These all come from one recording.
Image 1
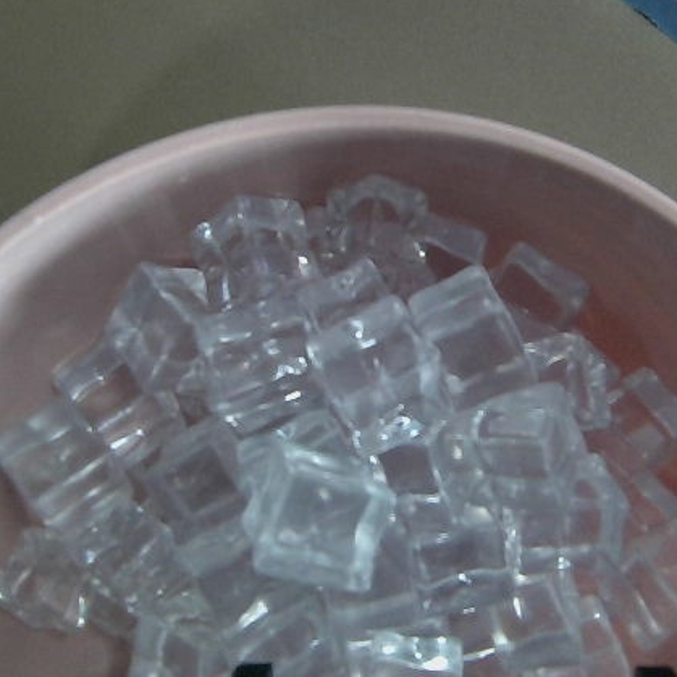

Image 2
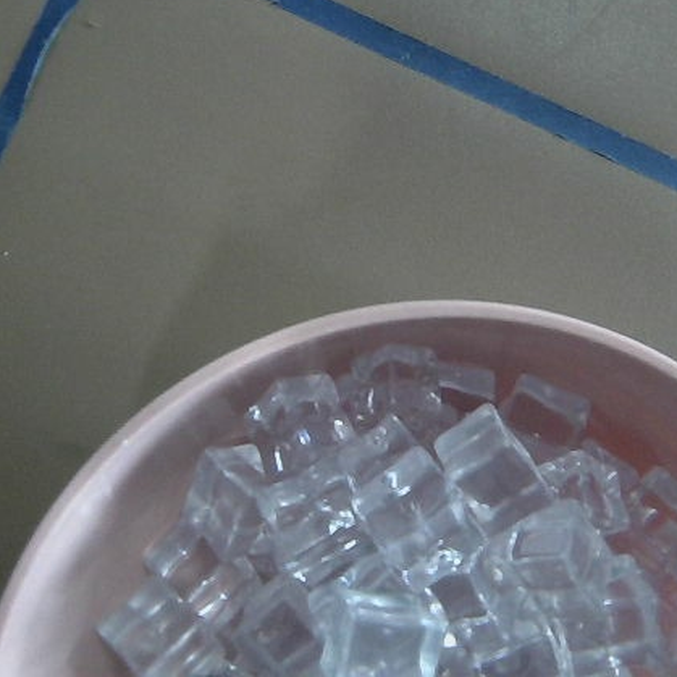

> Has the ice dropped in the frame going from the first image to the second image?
yes
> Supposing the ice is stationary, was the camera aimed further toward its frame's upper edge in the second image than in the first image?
yes
